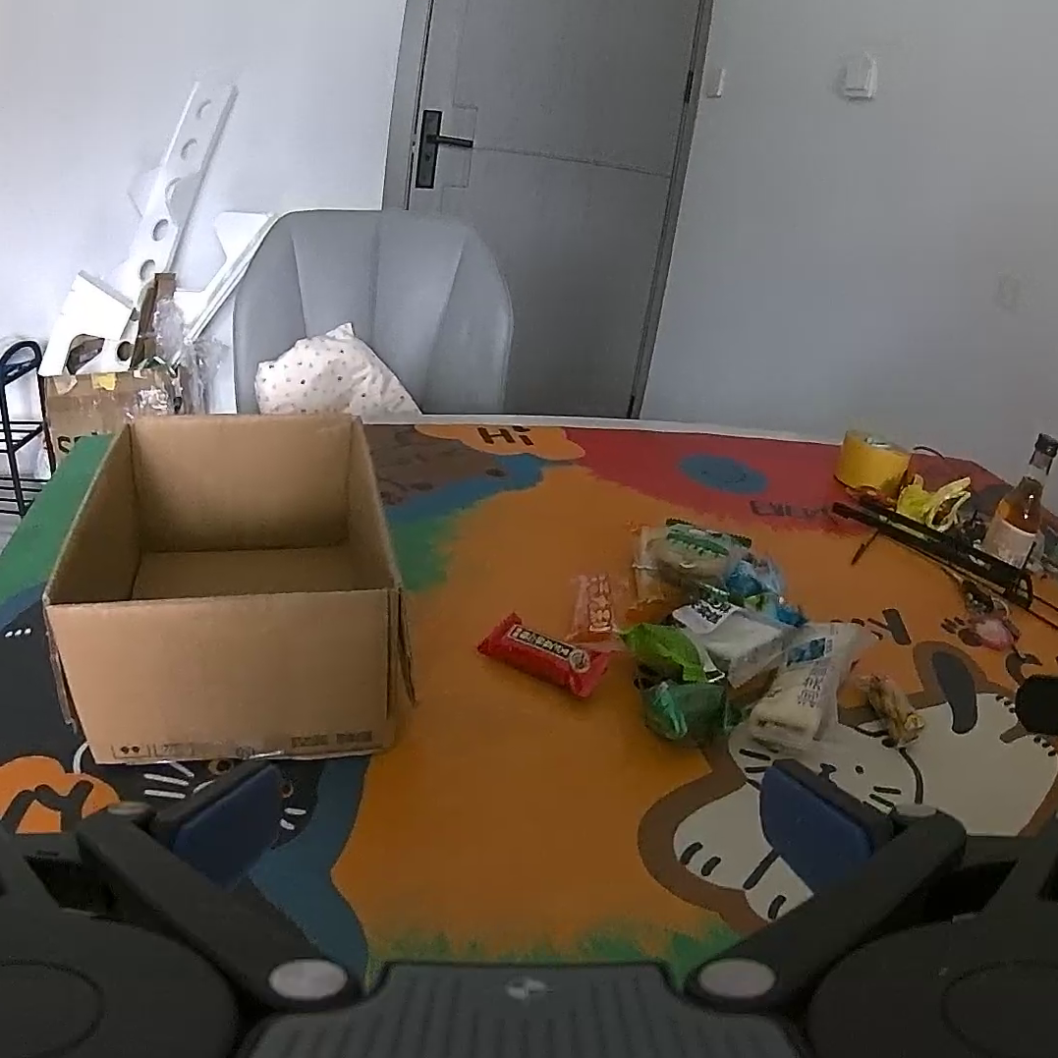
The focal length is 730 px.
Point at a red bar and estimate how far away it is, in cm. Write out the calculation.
Pixel: (546, 657)
Opposite edges: (493, 630), (600, 678)
Size in pixels = sqrt((600 - 493)**2 + (678 - 630)**2) = 117 px
True size ~ 6.9 cm
Distance = focal length * true size / size in pixels = 730 * 6.9 / 117 = 43.1 cm
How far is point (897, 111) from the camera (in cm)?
103.4
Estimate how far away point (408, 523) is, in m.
0.552
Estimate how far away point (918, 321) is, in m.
1.110
